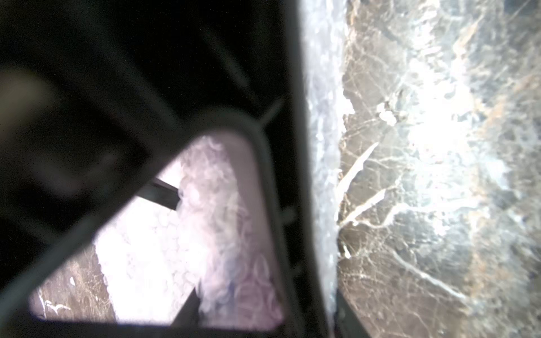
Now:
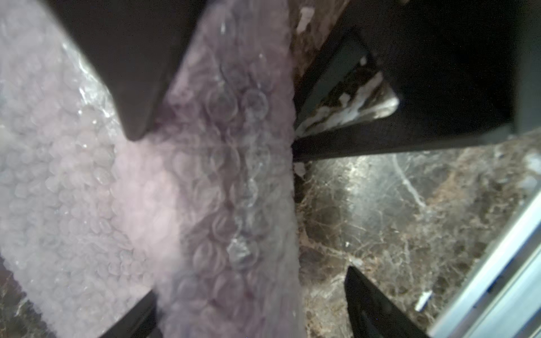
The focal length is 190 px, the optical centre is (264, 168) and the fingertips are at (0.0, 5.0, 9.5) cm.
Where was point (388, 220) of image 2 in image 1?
[431, 321]
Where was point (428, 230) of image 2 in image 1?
[490, 324]
